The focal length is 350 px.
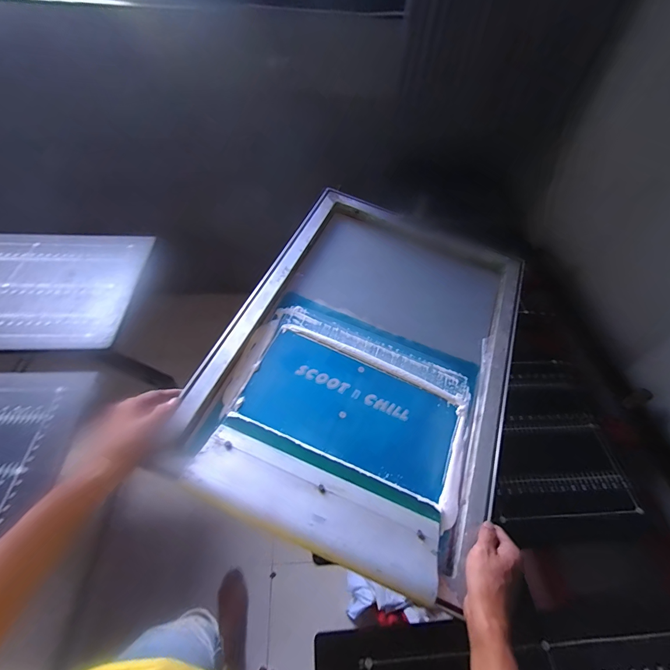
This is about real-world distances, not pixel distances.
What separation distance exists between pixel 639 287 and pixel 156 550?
1475 mm

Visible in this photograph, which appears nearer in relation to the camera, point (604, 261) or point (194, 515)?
point (604, 261)

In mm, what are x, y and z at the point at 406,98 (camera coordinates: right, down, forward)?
(204, -671, 1003)

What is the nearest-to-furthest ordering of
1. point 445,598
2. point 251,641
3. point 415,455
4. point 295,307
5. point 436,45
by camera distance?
point 445,598
point 415,455
point 295,307
point 436,45
point 251,641

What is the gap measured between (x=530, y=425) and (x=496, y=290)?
27.9 cm

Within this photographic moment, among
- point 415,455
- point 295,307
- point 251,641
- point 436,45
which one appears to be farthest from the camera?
point 251,641

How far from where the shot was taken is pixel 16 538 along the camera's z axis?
354 millimetres

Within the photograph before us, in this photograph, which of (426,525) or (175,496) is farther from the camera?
(175,496)

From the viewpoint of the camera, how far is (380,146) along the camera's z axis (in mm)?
1118

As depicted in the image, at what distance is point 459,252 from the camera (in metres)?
0.790

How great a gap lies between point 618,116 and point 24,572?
141.4 centimetres

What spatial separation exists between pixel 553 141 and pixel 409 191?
0.417 m

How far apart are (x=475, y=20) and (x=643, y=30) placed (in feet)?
1.236

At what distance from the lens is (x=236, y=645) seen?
1.023m

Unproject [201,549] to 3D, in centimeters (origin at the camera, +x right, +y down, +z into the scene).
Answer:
(-42.1, 67.4, 111.2)

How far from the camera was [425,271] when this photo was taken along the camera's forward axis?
0.744m

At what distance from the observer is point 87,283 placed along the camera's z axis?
86.9 centimetres

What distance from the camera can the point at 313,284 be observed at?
0.674 m

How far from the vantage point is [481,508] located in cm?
48.6

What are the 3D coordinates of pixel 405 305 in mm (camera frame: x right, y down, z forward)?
(142, -59, 710)

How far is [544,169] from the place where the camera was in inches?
41.00

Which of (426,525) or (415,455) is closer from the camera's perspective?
(426,525)

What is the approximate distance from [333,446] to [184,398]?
0.754ft
